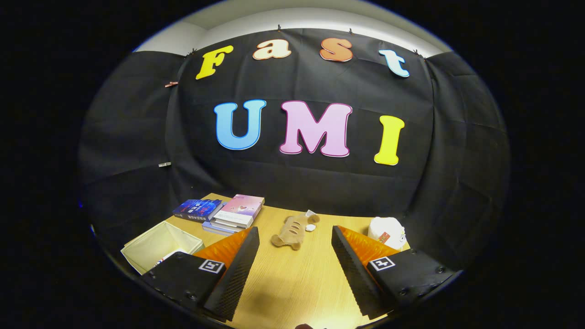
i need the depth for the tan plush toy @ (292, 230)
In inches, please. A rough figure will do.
Around 20 in

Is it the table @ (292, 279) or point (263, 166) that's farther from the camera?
Point (263, 166)

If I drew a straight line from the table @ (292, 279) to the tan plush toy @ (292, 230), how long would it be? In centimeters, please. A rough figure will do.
Around 21 cm

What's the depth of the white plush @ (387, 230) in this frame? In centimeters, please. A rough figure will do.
Around 41 cm

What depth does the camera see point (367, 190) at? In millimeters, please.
Around 772 mm

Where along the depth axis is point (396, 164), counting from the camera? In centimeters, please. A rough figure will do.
Around 71 cm

